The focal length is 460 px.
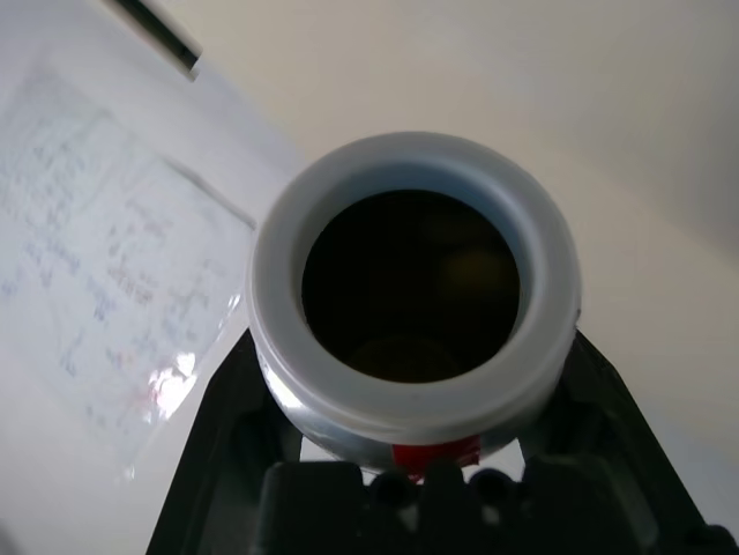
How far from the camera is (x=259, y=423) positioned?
0.082m

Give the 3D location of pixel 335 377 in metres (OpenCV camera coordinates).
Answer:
(-0.005, 0.014, 0.067)

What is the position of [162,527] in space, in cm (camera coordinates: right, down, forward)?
(-3.0, 3.5, 6.4)

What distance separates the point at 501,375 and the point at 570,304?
16mm

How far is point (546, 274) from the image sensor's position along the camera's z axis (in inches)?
2.94

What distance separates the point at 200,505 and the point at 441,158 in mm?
70

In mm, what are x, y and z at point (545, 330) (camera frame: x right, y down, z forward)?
(27, 8, 70)

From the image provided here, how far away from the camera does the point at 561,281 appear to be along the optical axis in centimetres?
7.4

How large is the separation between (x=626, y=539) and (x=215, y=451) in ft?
0.196

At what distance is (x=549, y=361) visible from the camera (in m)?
0.069

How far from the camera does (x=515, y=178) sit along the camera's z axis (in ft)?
0.269

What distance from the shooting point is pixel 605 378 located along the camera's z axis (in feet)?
0.278

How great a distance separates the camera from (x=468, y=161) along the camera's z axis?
0.275 feet

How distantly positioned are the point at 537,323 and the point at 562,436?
2.9 cm

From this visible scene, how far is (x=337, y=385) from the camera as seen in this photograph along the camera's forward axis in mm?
66

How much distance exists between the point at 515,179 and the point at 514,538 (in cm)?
5.7

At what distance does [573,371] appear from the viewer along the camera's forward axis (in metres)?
0.086
